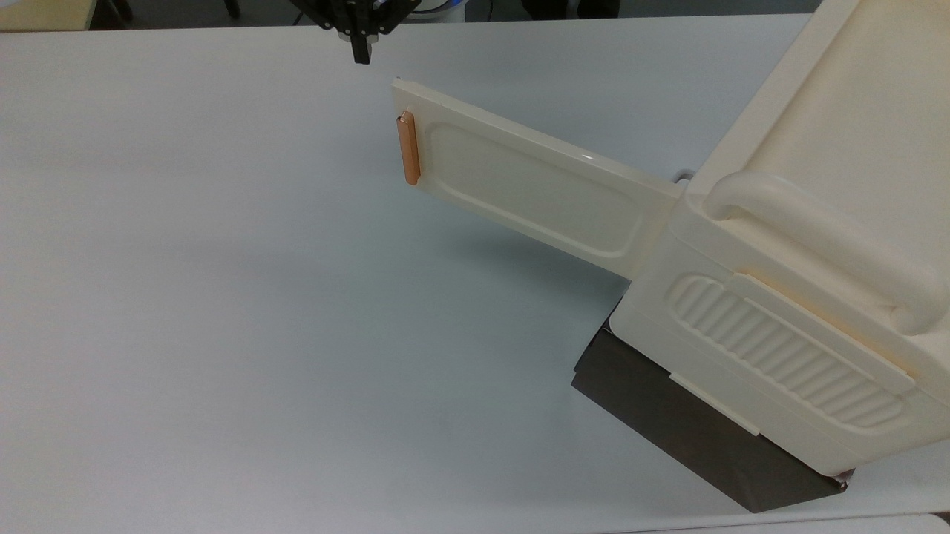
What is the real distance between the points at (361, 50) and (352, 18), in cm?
3.2
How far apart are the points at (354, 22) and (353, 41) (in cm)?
1.8
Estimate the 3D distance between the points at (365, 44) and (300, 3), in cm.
7.0
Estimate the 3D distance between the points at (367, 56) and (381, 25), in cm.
4.9
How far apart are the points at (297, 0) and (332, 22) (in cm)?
3.7
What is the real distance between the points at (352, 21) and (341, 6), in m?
0.027
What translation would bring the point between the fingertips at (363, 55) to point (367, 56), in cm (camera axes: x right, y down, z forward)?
0.6, 0.4, -1.1
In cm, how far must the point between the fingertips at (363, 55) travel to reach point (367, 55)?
1.4
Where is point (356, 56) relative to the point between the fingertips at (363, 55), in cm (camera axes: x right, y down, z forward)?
-0.4, 0.5, -1.3
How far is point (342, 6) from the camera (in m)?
0.584
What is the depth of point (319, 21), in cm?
60.8
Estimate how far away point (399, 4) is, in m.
0.584
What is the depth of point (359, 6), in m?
0.582
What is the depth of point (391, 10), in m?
0.592
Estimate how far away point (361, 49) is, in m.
0.638
